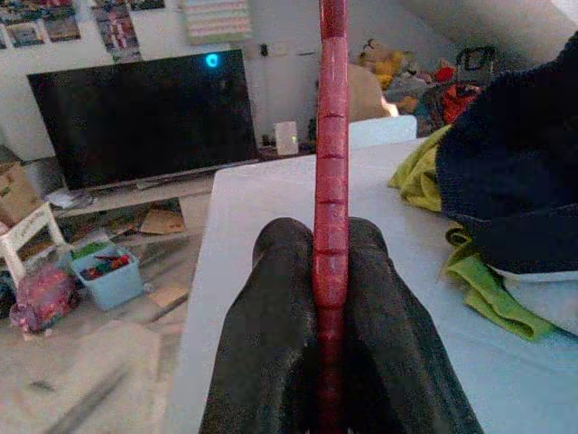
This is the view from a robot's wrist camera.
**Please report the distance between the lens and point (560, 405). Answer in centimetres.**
It's roughly 16.4 cm from the lens.

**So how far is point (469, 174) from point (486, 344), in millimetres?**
Straight line: 142 mm.

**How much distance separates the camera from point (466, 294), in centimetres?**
Approximately 24.3 cm.

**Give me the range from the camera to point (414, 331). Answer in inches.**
Looks like 2.3 in.

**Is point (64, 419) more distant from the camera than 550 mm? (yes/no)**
yes

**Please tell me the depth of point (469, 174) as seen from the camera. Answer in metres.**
0.294 m from the camera.

